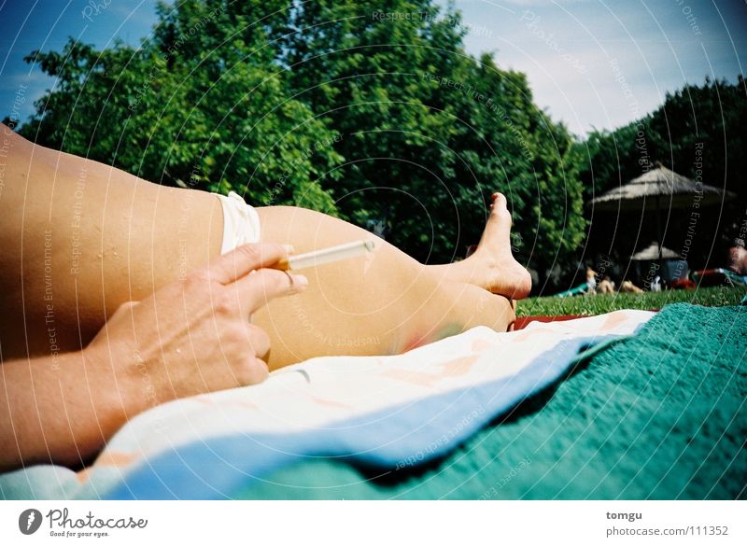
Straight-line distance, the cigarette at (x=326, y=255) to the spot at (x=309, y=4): thirty-eight centimetres.
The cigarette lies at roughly seventy-two centimetres from the camera.
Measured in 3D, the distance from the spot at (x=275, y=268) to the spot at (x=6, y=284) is eighteen centimetres.
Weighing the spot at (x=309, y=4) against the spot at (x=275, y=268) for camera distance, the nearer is the spot at (x=275, y=268).
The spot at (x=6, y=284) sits sixty-seven centimetres from the camera.
